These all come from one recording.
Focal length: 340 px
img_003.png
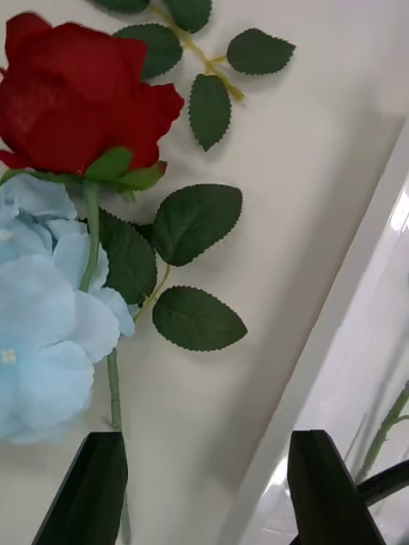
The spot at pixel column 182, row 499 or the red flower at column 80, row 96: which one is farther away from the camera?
the spot at pixel column 182, row 499

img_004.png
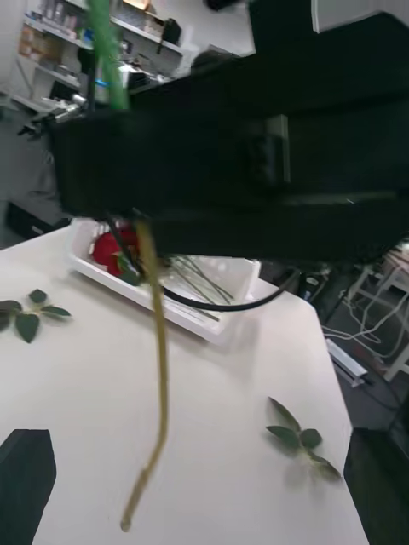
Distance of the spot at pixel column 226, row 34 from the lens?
approximately 178.9 inches

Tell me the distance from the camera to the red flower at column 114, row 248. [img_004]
approximately 27.5 inches

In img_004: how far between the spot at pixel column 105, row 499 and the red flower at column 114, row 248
approximately 18.6 inches

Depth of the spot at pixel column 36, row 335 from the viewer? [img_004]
approximately 18.9 inches

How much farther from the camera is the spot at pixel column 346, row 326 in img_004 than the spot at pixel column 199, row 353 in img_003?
117.2 inches

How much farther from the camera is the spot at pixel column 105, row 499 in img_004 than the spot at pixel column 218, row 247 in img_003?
4.1 inches

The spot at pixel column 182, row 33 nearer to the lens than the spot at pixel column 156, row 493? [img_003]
yes

